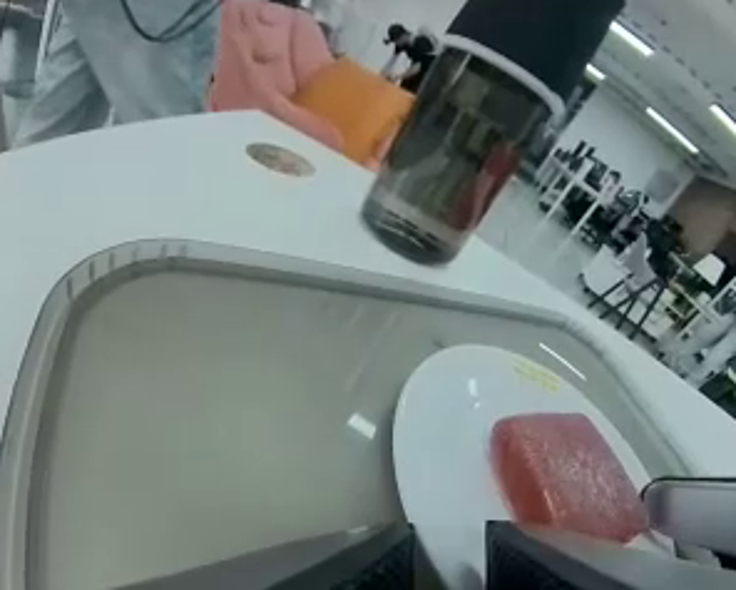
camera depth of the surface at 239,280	17.3 cm.
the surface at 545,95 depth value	19.8 cm.
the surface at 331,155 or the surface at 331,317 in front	The surface at 331,317.
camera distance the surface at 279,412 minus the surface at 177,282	-2.9 cm.
